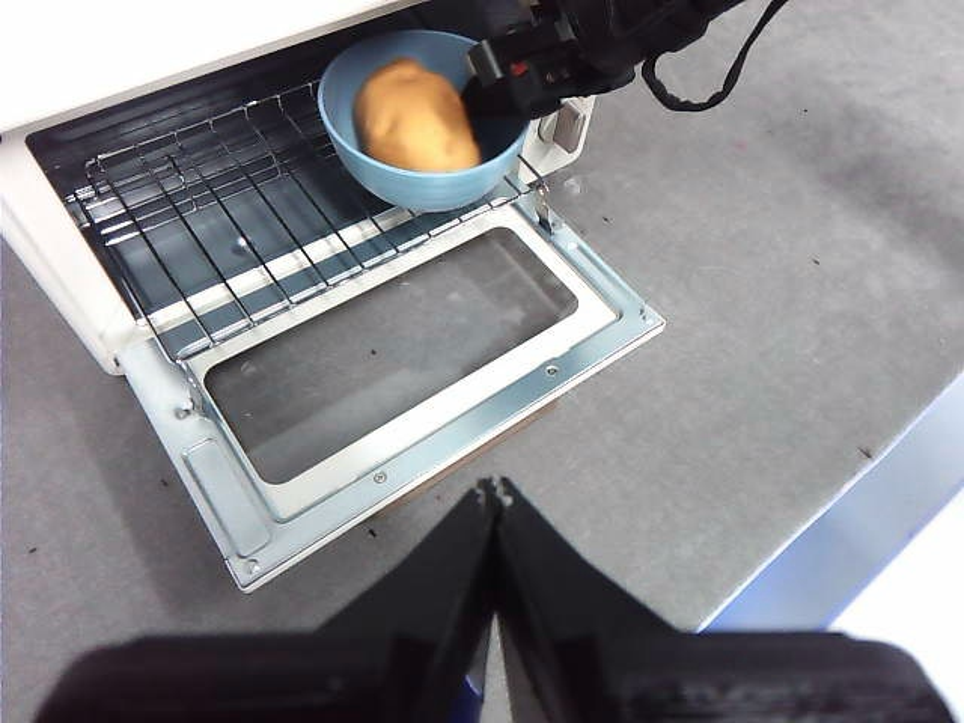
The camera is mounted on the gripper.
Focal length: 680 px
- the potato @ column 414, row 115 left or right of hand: left
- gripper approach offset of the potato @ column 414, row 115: 12 in
